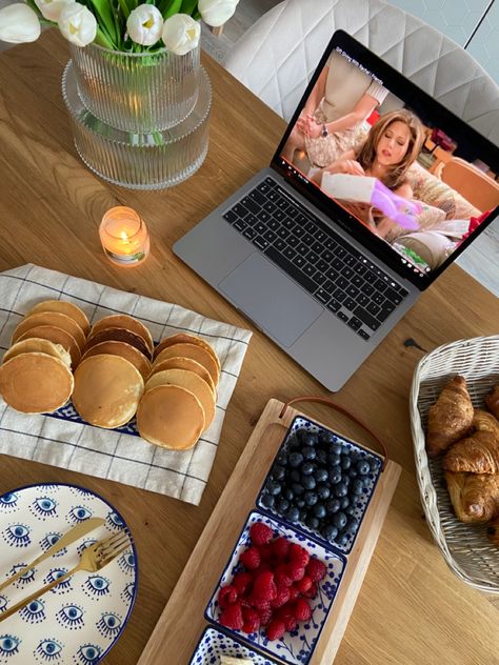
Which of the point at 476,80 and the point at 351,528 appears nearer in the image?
the point at 351,528

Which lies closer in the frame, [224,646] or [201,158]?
[224,646]

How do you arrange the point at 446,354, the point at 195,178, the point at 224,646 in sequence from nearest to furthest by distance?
the point at 224,646, the point at 446,354, the point at 195,178

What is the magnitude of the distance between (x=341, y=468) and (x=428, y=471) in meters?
0.13

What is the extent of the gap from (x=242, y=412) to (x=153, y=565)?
0.27 meters

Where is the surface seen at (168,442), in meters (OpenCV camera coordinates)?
(-0.12, 0.16, 0.87)

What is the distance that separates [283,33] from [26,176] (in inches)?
26.5

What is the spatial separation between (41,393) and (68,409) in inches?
2.4

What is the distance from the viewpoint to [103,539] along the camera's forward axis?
33.8 inches

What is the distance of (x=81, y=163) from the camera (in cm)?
112

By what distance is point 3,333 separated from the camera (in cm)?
94

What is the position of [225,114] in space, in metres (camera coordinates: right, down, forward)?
(-0.05, -0.46, 1.22)

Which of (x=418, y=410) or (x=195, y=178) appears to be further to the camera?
(x=195, y=178)

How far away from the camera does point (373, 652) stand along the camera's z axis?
85cm

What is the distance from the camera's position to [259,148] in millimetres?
1189

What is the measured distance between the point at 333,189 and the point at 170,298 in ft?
1.16

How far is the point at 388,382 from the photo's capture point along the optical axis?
40.3 inches

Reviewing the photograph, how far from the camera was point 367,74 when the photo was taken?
2.90 ft

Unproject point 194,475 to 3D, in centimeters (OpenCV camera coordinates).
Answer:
(-9, 22, 90)

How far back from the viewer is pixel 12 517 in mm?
853

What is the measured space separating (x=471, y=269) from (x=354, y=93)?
1350 millimetres

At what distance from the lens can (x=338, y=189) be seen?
104 centimetres

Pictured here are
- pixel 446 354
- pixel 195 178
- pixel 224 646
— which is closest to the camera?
pixel 224 646
